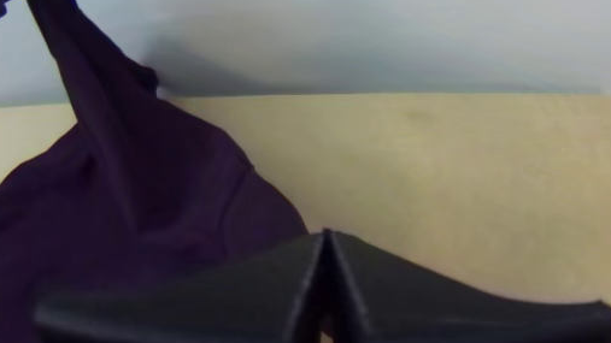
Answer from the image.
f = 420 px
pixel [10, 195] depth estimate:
0.413 m.
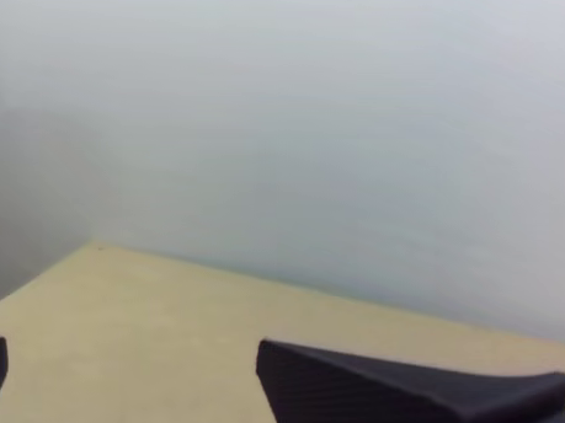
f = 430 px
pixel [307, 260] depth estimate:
0.595 m.
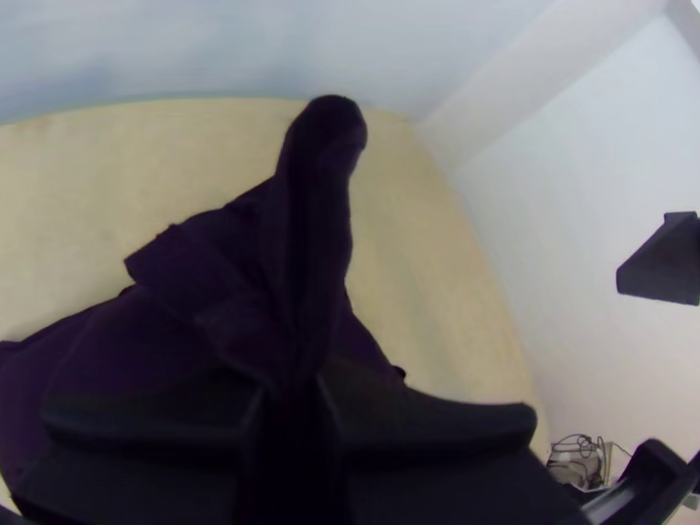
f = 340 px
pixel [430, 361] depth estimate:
0.384 m.
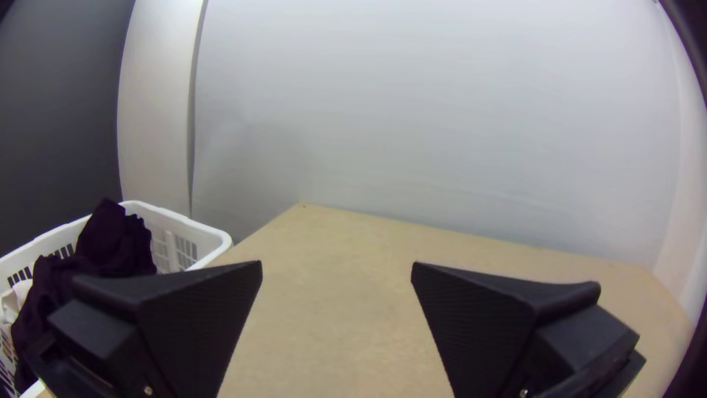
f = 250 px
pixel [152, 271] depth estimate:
0.461 m.
